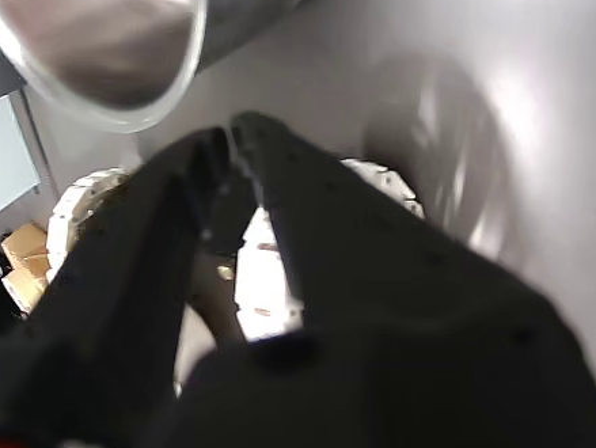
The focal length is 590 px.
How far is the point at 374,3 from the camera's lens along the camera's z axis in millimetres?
251

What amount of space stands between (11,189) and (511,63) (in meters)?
0.54

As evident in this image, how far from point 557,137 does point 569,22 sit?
0.176 feet

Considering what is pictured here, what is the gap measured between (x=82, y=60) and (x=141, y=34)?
36 millimetres

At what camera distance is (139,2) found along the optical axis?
1.020 feet

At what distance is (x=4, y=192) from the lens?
0.58m

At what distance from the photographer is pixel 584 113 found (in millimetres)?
218

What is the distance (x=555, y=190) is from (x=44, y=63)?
10.56 inches

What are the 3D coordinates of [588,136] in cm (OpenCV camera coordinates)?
(12.5, -3.5, 22.2)

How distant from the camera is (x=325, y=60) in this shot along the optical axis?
0.29 m

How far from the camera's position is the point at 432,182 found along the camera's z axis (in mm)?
294

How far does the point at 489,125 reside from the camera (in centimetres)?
25.2

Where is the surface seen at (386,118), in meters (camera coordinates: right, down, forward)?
(0.044, -0.052, 0.288)

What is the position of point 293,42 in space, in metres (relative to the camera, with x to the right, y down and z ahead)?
(-0.002, -0.095, 0.297)

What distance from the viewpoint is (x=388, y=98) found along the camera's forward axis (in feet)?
0.92

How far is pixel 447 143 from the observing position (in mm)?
273

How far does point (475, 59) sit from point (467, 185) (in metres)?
0.07

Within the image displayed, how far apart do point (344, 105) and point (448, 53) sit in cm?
7.2
